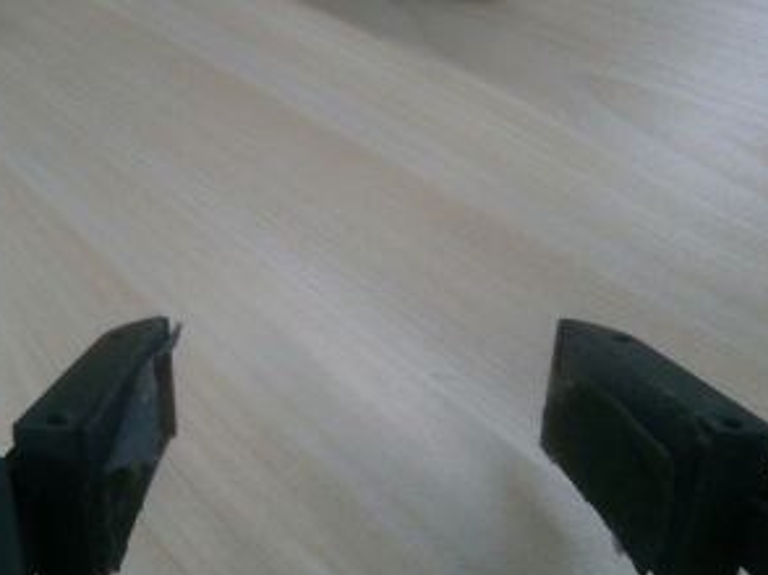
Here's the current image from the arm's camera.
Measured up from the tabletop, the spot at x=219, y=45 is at 0.0 cm.
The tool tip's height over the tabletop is 2.9 cm.
